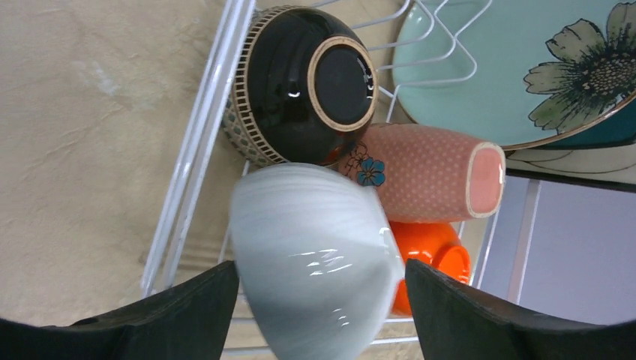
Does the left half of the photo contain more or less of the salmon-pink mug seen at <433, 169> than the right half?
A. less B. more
A. less
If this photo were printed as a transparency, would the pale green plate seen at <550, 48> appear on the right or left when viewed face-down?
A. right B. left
B. left
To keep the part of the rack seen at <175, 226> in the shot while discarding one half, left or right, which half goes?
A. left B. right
B. right
